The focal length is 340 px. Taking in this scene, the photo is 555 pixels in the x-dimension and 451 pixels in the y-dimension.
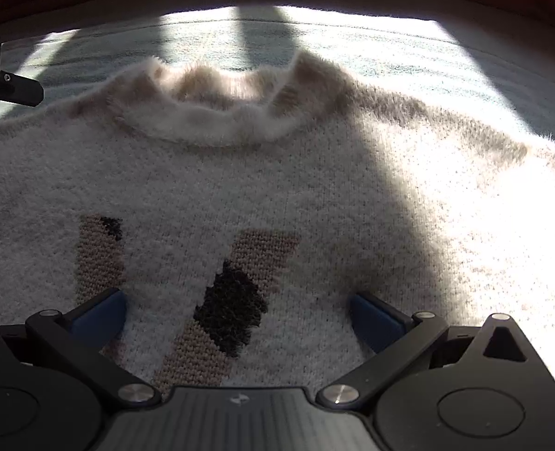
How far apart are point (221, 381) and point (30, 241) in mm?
127

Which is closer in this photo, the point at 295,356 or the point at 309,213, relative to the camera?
the point at 295,356

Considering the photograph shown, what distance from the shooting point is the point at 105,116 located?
8.24 inches

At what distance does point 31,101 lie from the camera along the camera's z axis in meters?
0.17

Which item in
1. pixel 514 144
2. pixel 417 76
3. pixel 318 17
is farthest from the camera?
pixel 318 17

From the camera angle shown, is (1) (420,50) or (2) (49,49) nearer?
(1) (420,50)

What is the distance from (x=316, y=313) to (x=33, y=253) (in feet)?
0.47

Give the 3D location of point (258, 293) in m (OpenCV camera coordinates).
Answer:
(-0.008, 0.028, 0.141)

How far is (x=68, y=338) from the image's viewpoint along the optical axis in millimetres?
71

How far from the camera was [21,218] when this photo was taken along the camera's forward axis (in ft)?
0.53

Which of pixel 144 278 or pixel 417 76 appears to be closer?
pixel 144 278

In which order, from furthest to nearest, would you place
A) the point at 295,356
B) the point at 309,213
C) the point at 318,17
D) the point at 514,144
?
the point at 318,17, the point at 514,144, the point at 309,213, the point at 295,356

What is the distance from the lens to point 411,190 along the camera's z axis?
0.565 feet

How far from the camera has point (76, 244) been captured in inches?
5.99

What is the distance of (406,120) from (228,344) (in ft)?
0.55

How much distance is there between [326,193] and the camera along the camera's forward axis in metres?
0.17

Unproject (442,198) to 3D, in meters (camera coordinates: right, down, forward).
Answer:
(0.088, -0.014, 0.169)

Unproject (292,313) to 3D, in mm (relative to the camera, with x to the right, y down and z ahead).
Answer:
(6, 35, 136)

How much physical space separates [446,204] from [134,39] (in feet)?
1.10

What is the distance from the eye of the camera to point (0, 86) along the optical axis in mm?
140

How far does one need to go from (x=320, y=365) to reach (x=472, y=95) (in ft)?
0.81

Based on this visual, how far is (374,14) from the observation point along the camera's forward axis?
0.33m

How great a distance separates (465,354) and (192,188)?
0.478 feet
